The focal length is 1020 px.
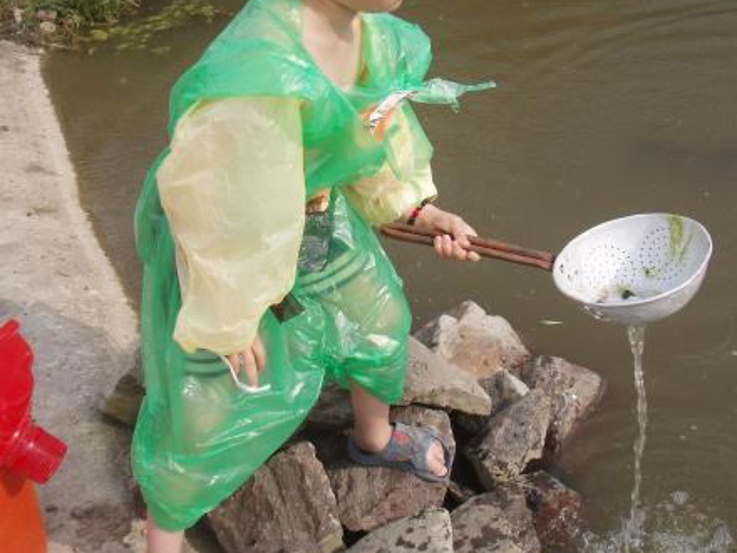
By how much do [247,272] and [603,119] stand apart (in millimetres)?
3157

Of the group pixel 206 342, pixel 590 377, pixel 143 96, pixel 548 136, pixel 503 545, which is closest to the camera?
pixel 206 342

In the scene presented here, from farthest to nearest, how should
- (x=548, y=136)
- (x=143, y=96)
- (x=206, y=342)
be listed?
(x=143, y=96)
(x=548, y=136)
(x=206, y=342)

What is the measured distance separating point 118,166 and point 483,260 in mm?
1916

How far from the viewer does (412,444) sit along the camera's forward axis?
9.07ft

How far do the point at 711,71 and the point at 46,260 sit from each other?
10.9 feet

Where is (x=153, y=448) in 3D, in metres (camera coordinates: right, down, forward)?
(-0.50, 0.40, 2.34)

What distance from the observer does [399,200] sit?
2578 millimetres

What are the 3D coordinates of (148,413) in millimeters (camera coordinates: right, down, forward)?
(-515, 319, 2372)

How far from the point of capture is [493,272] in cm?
393

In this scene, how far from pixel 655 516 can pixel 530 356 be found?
0.77 meters

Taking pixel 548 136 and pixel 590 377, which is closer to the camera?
pixel 590 377

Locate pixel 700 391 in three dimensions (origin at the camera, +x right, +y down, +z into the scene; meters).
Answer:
(1.06, 0.37, 3.27)

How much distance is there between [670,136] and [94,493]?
9.99 feet

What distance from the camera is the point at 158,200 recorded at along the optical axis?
2.30 m

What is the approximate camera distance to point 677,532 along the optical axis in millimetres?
2817

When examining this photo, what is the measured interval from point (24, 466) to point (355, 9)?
125 cm

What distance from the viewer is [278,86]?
1.94 meters

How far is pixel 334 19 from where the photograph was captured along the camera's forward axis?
2.22 metres

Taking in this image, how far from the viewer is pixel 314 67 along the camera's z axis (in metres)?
2.02

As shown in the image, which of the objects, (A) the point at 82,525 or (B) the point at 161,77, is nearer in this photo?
(A) the point at 82,525

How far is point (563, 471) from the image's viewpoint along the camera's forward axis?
121 inches

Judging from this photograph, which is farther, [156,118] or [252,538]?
[156,118]
